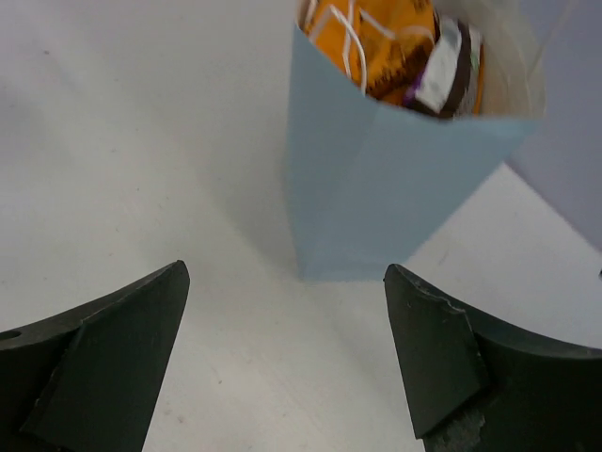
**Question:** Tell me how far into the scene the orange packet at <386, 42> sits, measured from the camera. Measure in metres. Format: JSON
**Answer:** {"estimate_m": 0.284}

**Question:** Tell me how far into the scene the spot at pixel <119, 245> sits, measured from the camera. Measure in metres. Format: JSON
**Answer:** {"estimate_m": 0.415}

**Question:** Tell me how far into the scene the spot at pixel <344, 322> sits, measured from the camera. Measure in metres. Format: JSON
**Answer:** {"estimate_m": 0.425}

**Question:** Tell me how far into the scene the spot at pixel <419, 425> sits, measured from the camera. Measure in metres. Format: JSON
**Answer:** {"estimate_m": 0.110}

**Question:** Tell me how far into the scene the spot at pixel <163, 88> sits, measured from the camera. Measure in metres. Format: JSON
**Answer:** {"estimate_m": 0.530}

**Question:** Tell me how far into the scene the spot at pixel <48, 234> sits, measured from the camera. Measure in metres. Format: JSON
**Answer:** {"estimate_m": 0.404}

